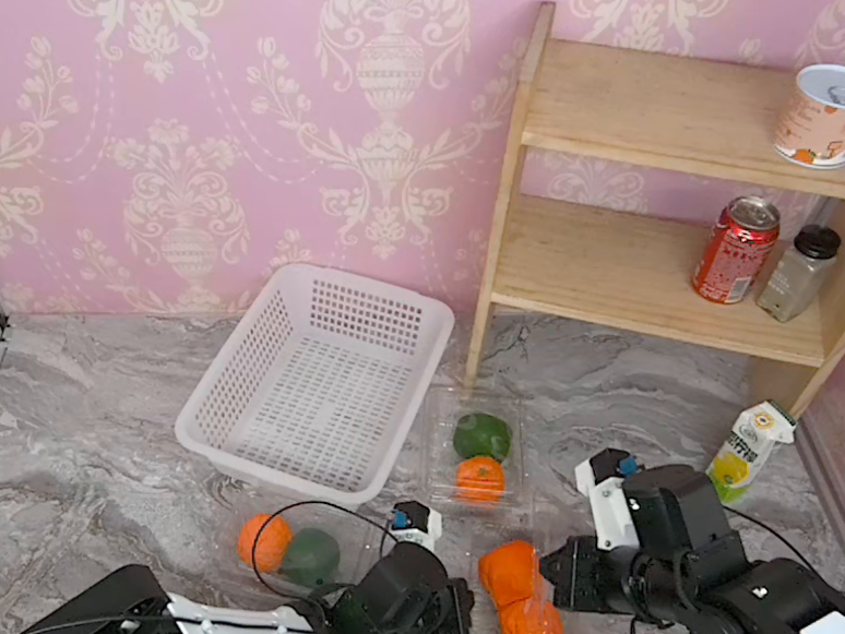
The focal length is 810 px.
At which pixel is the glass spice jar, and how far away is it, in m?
(795, 284), 0.891 m
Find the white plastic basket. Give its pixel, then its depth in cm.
(323, 380), 114.2 cm
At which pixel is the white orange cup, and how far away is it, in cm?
(829, 110), 71.8 cm
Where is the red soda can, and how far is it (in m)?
(734, 251), 0.883 m
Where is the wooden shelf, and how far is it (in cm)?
(556, 265), 99.7 cm
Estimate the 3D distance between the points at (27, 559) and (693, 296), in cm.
85.4
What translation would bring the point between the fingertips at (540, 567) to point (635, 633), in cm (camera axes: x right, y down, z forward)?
5.5, 3.4, -11.0
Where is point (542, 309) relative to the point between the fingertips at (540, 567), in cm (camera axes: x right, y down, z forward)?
3.7, -27.6, 14.4
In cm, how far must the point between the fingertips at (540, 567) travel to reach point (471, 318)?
33.0
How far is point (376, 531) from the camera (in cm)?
80.0
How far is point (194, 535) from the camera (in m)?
1.00
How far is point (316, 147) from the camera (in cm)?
103.7
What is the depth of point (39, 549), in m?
0.99
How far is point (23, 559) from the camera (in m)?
0.98
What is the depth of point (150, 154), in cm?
104.9
